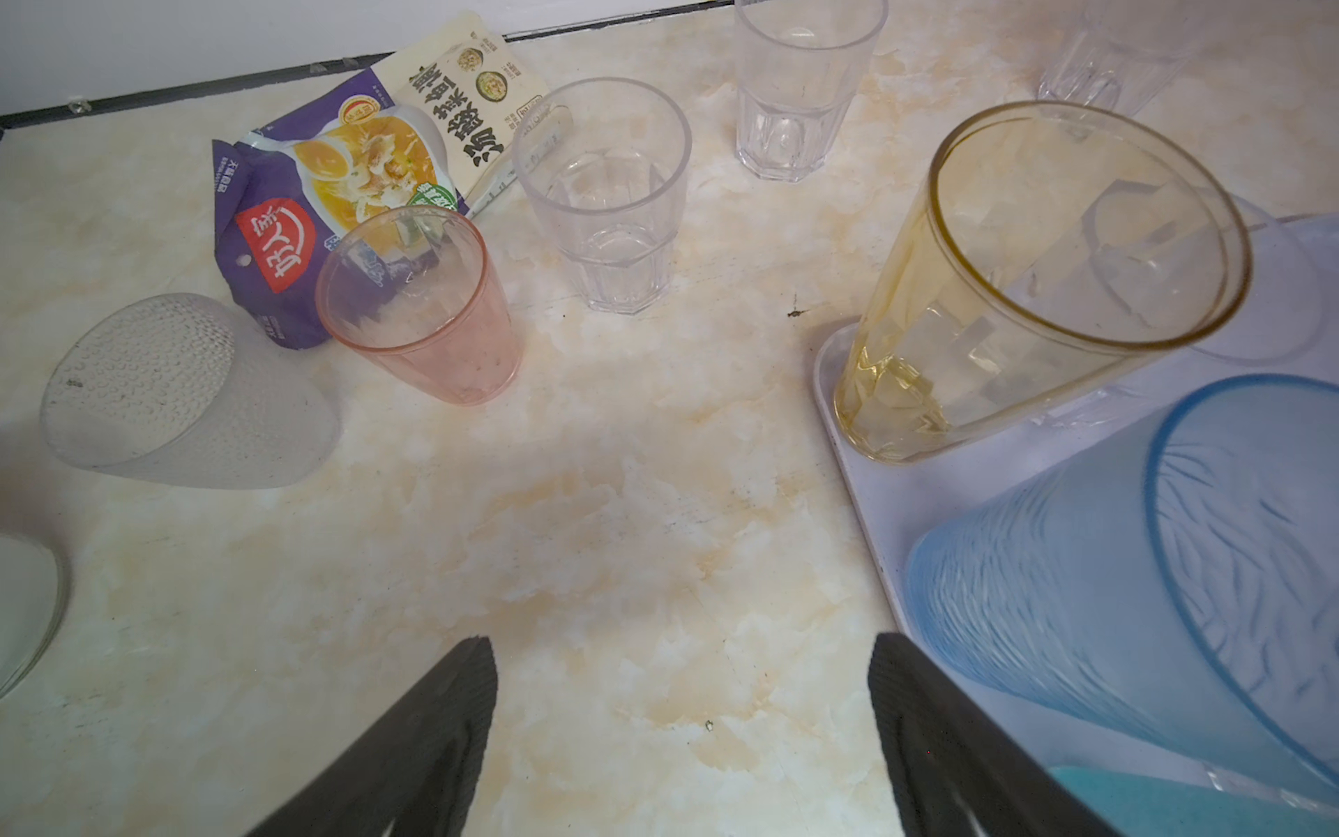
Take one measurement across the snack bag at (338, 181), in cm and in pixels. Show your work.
Actual span ≈ 23.3 cm
Opposite edges: (225, 278), (503, 43)
Apparent span = √((503 - 225)² + (278 - 43)²) = 364 px
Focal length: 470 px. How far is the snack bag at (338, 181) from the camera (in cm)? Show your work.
Distance = focal length · actual span / apparent span = 470 · 23.3 / 364 = 30.1 cm
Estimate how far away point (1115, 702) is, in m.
0.117
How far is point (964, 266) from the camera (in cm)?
12.2
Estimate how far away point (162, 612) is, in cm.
22.6
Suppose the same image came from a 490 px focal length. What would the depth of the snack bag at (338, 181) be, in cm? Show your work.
Distance = focal length · actual span / apparent span = 490 · 23.3 / 364 = 31.4 cm
